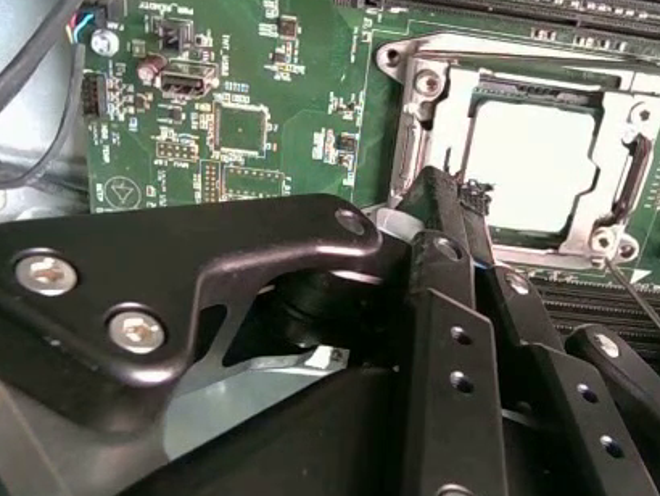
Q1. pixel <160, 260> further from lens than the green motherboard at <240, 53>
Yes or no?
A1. No

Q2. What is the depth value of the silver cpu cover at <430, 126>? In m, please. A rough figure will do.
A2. 0.20

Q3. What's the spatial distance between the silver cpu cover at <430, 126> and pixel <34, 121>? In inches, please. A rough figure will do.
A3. 5

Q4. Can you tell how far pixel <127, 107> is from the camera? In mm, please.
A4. 211

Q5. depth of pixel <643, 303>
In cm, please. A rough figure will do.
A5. 22

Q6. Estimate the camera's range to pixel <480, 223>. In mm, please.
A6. 153

